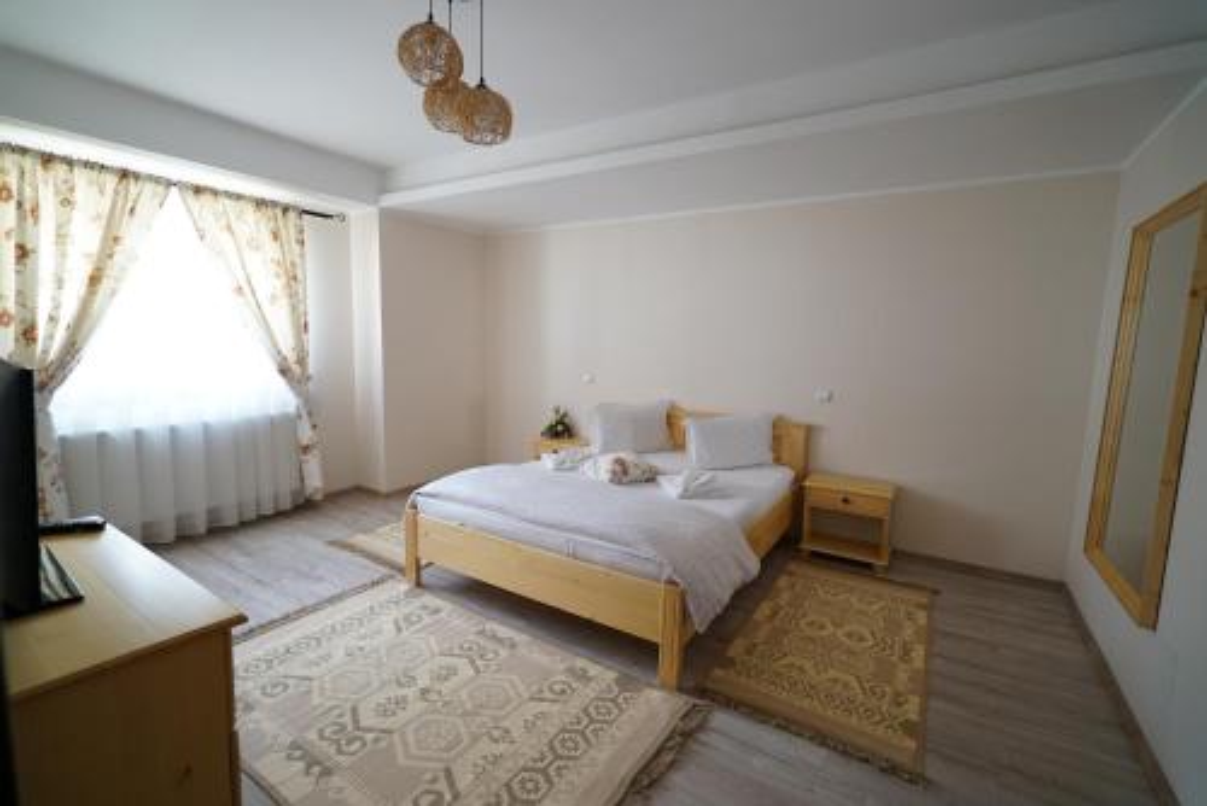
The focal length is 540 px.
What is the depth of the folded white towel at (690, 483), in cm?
299.4
